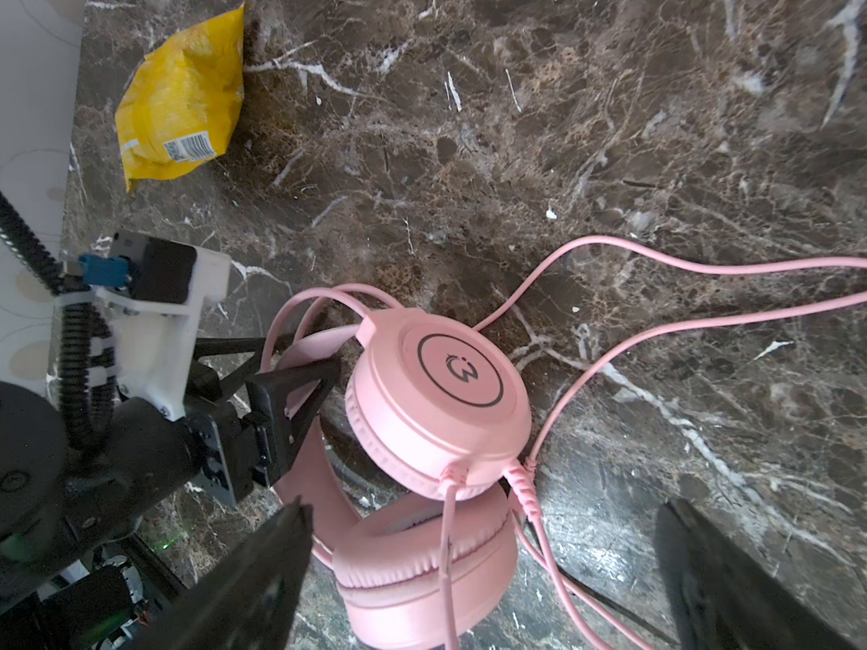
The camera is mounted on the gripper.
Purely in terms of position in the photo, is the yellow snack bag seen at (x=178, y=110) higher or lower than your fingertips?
In the photo, the yellow snack bag seen at (x=178, y=110) appears higher than the fingertips.

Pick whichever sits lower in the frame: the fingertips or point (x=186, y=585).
Point (x=186, y=585) is lower in the frame.

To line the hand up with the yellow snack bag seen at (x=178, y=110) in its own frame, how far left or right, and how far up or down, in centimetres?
The gripper should go 22.0 cm left and 7.9 cm up.

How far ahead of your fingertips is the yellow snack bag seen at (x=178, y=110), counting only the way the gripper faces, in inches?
9.9 in from the fingertips.

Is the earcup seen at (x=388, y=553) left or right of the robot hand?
Should be left.

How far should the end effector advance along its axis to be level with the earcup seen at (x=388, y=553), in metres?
The earcup seen at (x=388, y=553): 0.055 m.

